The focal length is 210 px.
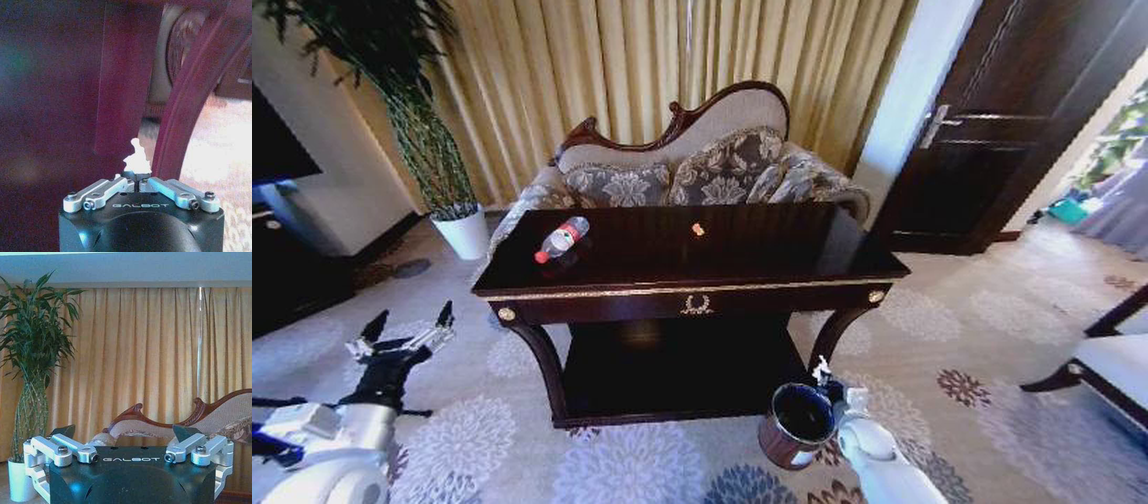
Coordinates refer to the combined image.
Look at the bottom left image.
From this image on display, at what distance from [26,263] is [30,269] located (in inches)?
3.85

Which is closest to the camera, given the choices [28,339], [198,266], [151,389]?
[28,339]

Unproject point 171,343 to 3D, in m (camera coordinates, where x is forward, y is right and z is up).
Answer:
(2.543, 0.542, 0.417)

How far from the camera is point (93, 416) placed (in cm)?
251.6

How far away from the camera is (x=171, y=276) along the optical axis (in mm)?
2307

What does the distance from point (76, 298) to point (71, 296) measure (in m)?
0.068

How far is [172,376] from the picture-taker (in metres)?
2.508

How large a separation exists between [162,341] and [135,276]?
2.600ft

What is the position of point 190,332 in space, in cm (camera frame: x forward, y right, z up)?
(253.8, 77.4, 55.4)

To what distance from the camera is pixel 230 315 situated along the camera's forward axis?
101.25 inches

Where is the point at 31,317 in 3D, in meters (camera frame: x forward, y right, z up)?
(1.833, -0.859, 0.548)

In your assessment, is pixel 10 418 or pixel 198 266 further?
pixel 10 418

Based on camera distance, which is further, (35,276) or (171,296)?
(171,296)

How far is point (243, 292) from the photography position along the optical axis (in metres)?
2.590

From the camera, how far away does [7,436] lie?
2.560 m

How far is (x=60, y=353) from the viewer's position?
100.59 inches

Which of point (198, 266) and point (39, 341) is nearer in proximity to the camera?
point (39, 341)

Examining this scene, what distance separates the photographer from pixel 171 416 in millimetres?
2486

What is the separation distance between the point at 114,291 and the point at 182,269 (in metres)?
0.870

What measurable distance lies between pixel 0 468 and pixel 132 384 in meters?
1.885

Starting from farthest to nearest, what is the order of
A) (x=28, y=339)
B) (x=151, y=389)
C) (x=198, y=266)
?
(x=151, y=389), (x=198, y=266), (x=28, y=339)

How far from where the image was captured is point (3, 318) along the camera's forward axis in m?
2.539

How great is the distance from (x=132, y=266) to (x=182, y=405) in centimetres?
161.1
